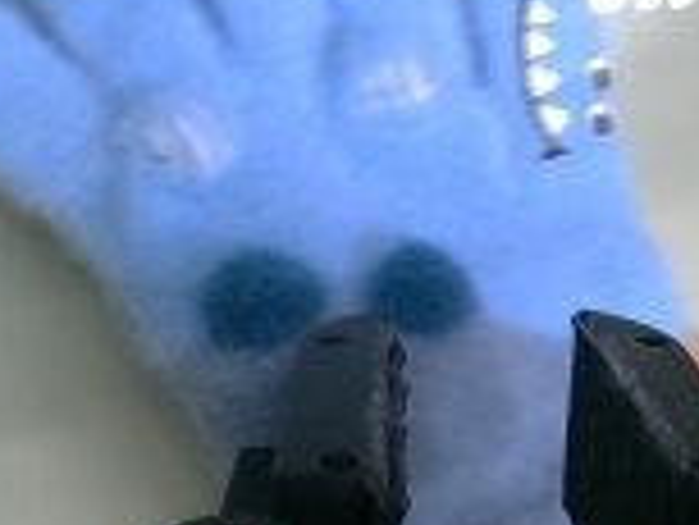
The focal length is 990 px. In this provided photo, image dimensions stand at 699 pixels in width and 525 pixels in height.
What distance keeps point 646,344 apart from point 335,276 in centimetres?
3.2

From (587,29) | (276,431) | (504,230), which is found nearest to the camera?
(276,431)

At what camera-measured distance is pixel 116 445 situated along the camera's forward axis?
0.137 m

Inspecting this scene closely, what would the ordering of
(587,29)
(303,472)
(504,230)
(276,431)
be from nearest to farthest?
(303,472), (276,431), (504,230), (587,29)

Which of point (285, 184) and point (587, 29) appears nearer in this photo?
point (285, 184)

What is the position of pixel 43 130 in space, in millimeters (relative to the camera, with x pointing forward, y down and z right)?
(123, -16, -37)

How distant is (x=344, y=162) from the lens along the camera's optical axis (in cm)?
12.5

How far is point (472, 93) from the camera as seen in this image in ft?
0.446

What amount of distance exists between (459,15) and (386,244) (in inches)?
1.88

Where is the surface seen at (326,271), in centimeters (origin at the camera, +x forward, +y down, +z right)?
(10.2, 0.1, -0.2)

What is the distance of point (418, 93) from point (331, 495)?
0.236 ft

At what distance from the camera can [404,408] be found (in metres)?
0.099

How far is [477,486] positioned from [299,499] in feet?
0.114

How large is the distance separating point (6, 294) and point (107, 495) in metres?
0.031

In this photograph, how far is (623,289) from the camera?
0.123 m

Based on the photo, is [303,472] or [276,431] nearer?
[303,472]

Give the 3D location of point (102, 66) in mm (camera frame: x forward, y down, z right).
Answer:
(125, -24, -30)

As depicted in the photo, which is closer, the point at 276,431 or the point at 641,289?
the point at 276,431

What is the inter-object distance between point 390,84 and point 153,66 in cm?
3.0

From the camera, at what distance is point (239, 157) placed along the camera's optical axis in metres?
0.122

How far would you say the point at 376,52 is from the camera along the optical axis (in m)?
0.132

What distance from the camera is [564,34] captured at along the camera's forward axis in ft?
0.470

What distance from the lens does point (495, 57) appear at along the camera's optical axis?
0.139 metres
